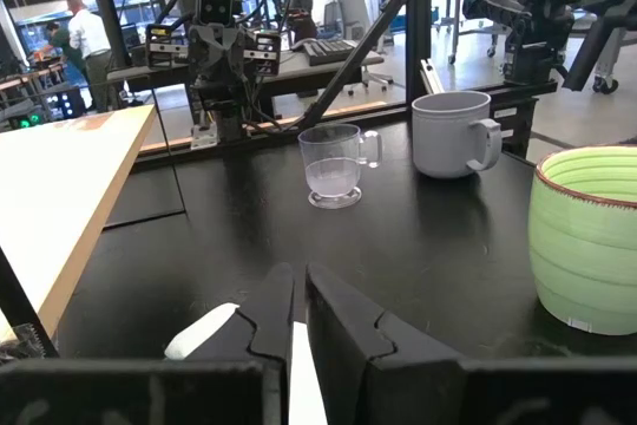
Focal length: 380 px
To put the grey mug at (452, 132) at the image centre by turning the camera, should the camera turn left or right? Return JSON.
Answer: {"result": "right"}
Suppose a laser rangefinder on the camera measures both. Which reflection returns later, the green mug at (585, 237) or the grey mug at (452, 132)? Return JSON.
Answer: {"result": "the grey mug"}
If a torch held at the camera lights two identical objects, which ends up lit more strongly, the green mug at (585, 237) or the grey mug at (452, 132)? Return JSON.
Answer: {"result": "the green mug"}
